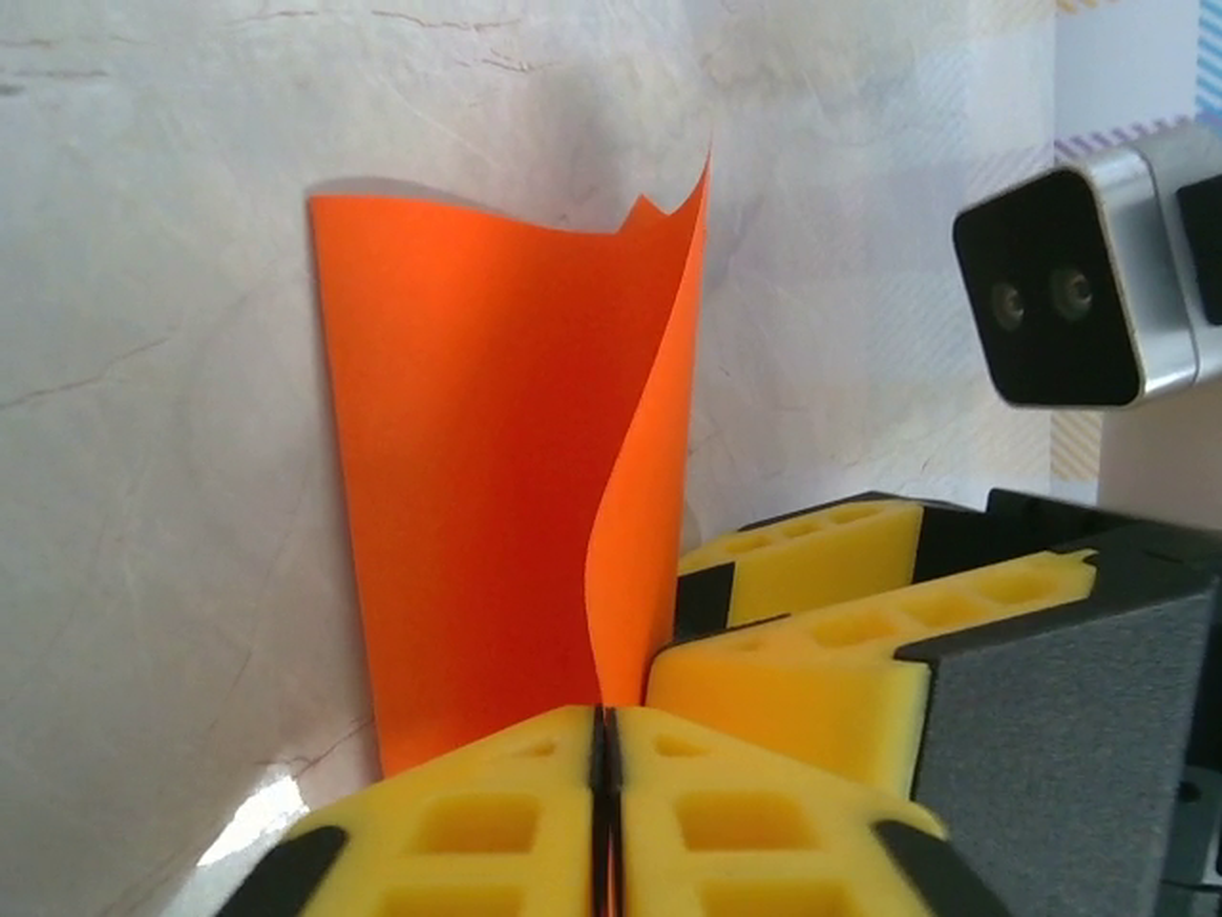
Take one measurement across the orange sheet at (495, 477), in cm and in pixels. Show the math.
Real size ≈ 4.7 cm
Edges: (346, 485), (681, 469)
Size in the image = √((681 − 346)² + (485 − 469)²) = 335 px
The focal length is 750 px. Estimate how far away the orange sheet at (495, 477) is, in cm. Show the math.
Distance from the camera = focal length × real size / size in the image = 750 × 4.7 / 335 = 10.5 cm
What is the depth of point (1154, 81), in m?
0.53
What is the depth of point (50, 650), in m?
0.07
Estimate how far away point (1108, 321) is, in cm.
12.0
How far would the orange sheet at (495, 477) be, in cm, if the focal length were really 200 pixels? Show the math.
Distance from the camera = focal length × real size / size in the image = 200 × 4.7 / 335 = 2.8 cm
